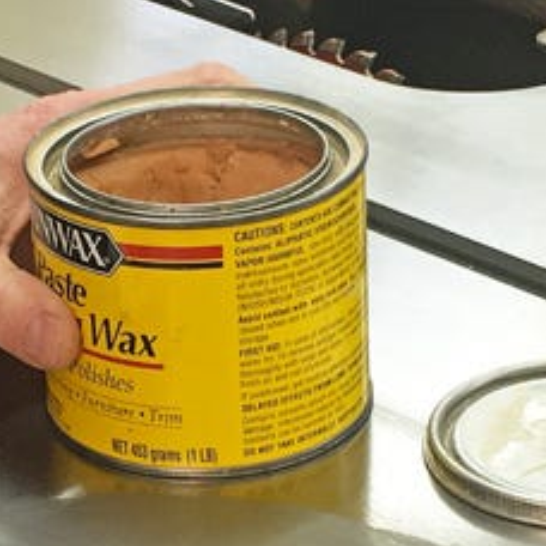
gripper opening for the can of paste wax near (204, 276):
11.8 cm
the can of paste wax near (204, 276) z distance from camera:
93.8 cm
